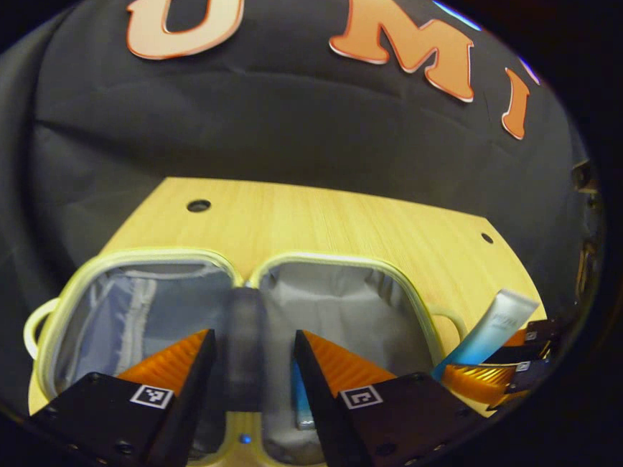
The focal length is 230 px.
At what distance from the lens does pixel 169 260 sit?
270mm

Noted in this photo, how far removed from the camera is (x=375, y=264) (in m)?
0.319

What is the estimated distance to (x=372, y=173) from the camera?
0.579 metres

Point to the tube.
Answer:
(497, 324)

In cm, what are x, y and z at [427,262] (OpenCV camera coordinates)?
(27.1, 7.1, 47.9)

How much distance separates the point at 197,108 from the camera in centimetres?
38.3

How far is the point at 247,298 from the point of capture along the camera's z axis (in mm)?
236

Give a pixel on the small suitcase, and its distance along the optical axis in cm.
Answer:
(171,253), 27.0 cm

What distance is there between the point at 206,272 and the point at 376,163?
0.492 m

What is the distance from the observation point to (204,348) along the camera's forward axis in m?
0.105

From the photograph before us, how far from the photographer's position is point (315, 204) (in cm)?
57.3

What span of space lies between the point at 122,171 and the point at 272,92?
1.572 feet

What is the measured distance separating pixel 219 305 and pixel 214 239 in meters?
0.198

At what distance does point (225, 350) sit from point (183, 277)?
0.144m

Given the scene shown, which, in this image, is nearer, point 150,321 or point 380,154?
point 150,321

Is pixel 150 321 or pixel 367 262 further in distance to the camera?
pixel 367 262

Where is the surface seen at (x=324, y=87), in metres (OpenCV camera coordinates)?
(0.048, -0.340, 0.388)

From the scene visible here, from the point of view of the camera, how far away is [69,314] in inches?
5.71

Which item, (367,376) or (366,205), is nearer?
(367,376)
